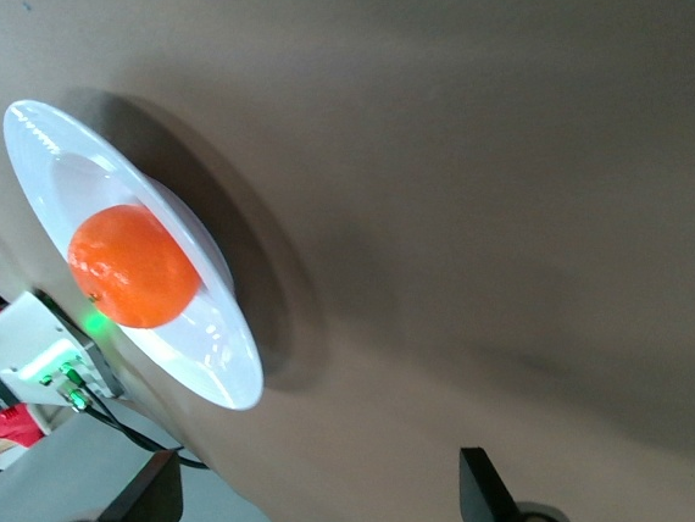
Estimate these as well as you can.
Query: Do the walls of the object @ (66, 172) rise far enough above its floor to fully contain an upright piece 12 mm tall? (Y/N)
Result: Y
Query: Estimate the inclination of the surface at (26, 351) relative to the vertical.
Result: roughly 10 degrees
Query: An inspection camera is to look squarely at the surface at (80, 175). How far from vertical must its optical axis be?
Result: roughly 22 degrees
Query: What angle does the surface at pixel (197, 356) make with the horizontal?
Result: roughly 19 degrees
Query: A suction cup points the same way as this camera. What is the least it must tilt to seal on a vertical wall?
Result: roughly 36 degrees
